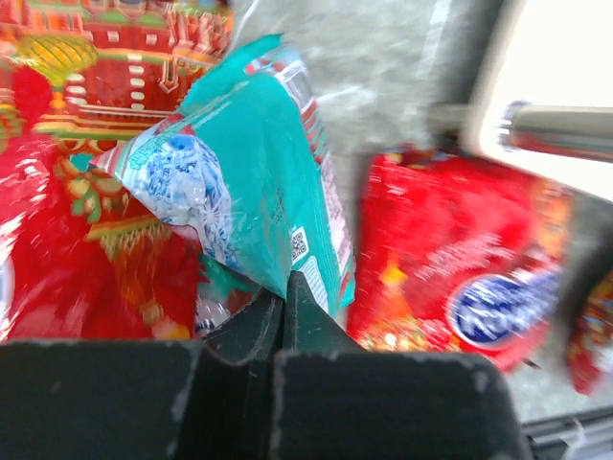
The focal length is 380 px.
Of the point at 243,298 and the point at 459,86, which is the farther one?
the point at 459,86

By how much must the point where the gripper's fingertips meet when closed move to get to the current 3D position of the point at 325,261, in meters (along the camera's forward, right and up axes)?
(0.023, 0.015, 0.005)

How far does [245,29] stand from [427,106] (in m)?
0.136

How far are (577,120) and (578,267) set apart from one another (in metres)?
0.313

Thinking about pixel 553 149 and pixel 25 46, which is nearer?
pixel 25 46

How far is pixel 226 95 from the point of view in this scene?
4.87 inches

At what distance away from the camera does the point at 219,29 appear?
148 mm

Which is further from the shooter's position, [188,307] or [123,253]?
[188,307]

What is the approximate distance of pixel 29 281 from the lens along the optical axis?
11.9 centimetres

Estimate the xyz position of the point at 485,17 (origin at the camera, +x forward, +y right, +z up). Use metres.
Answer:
(0.258, 0.125, 0.149)

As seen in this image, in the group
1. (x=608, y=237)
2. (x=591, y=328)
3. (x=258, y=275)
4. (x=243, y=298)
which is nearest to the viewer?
(x=258, y=275)

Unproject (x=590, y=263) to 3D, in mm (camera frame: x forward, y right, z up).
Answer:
(422, 325, -35)

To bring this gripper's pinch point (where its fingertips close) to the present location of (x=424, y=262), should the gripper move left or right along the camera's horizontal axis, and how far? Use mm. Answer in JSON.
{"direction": "right", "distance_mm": 88}

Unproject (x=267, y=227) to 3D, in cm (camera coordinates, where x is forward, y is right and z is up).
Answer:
(11.6, -1.2, 0.1)

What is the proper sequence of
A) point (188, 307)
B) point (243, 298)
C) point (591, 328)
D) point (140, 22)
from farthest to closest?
point (591, 328)
point (243, 298)
point (188, 307)
point (140, 22)

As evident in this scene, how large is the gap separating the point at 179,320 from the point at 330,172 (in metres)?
0.098

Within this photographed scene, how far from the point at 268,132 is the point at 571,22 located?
19.6 cm

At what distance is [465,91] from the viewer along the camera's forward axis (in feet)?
0.890

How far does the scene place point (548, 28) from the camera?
0.658ft

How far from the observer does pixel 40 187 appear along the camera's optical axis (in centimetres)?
12.0

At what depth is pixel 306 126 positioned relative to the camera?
15.6 centimetres

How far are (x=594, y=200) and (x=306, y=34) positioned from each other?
0.356 meters

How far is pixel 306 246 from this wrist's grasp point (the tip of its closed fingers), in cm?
1.5

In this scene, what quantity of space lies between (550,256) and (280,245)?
9.70 inches

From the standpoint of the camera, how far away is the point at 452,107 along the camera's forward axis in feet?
0.821

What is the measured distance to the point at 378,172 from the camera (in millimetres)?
219

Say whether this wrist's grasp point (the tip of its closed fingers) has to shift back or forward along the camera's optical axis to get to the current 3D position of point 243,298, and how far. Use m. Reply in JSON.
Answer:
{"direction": "forward", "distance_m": 0.073}
